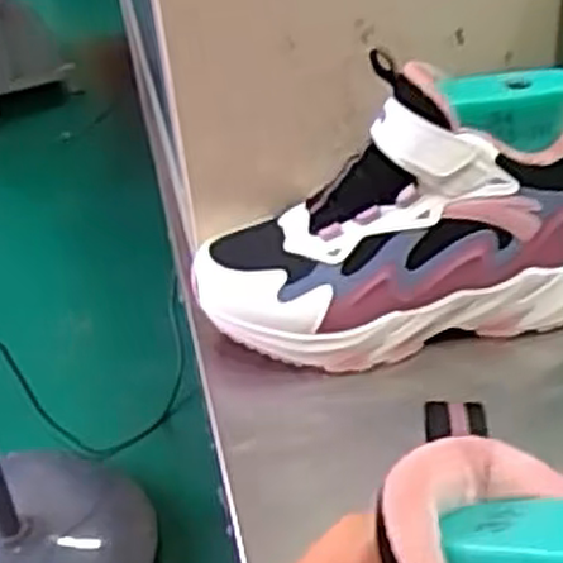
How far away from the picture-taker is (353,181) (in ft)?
1.81

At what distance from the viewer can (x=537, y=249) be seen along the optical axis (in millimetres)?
548

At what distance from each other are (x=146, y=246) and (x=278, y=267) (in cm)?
151.5

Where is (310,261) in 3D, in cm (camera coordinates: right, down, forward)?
(1.6, -1.0, 55.1)

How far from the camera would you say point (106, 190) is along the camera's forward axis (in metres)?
2.13

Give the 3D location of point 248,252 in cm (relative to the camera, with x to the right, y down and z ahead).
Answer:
(-1.9, -1.5, 56.7)

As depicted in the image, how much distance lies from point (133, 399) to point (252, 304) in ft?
4.41

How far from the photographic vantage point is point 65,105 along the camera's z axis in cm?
249.5

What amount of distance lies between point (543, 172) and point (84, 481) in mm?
1197

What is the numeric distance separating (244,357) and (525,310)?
0.17 m

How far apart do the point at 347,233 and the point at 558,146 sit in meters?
0.12

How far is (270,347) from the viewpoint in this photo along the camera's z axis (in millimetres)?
553

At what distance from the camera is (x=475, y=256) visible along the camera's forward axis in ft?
1.78

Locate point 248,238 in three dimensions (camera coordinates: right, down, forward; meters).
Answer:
(-0.019, -0.024, 0.579)

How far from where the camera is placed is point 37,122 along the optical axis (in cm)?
243.8

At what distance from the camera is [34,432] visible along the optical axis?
5.073ft

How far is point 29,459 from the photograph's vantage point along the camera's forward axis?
1554mm
